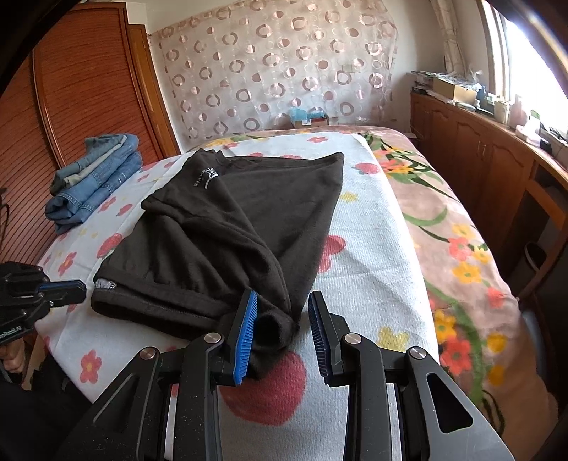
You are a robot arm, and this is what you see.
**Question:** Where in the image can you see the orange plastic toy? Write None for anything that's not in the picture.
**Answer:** None

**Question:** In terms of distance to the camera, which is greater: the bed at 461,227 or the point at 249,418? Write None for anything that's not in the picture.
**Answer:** bed at 461,227

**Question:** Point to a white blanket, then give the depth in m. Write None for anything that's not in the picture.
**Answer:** 376,284, 0.145 meters

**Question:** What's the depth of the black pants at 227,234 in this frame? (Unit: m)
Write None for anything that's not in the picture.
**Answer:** 0.178

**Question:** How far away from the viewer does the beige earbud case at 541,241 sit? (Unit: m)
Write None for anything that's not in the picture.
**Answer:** None

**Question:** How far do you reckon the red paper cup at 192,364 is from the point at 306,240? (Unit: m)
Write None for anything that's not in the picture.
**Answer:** None

